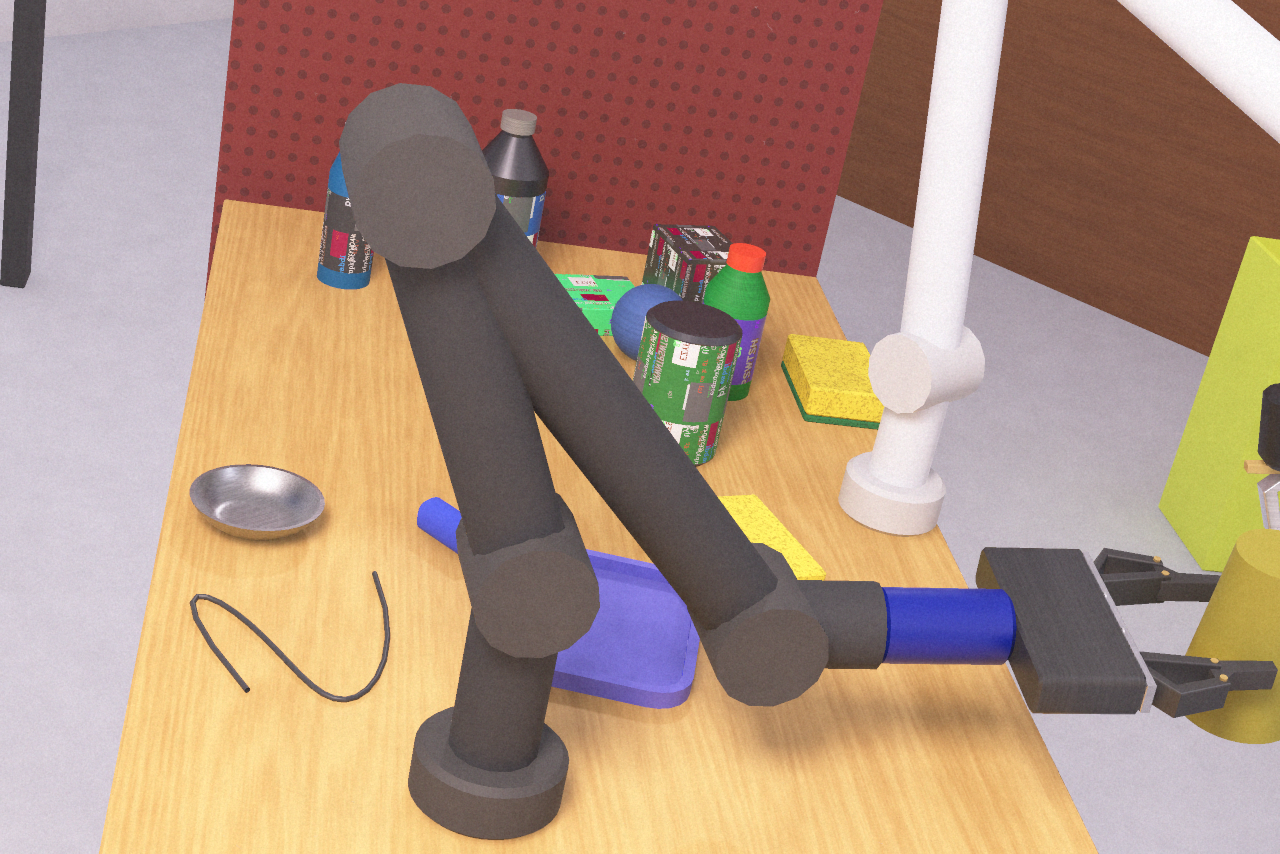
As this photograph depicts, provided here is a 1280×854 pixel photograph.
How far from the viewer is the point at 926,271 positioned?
1.426 meters

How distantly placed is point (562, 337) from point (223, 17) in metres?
4.691

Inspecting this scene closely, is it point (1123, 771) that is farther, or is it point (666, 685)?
point (1123, 771)

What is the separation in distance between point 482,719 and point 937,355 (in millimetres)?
513

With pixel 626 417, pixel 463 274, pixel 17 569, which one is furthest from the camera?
pixel 17 569

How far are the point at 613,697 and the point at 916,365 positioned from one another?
1.194ft

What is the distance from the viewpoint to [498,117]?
1877 mm

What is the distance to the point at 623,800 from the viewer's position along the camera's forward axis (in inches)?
44.92

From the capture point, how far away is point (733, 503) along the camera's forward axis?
4.608ft

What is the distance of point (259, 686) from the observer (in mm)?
1174

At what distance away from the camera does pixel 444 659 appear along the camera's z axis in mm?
1235

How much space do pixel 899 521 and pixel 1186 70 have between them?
3.198 m

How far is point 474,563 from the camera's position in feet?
3.392

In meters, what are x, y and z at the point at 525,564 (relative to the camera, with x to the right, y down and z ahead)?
(-0.058, 0.069, 1.013)

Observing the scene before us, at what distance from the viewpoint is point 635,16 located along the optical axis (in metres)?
1.848

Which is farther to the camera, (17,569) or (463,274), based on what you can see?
(17,569)

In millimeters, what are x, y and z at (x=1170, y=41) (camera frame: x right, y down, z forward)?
(332, -241, 1257)
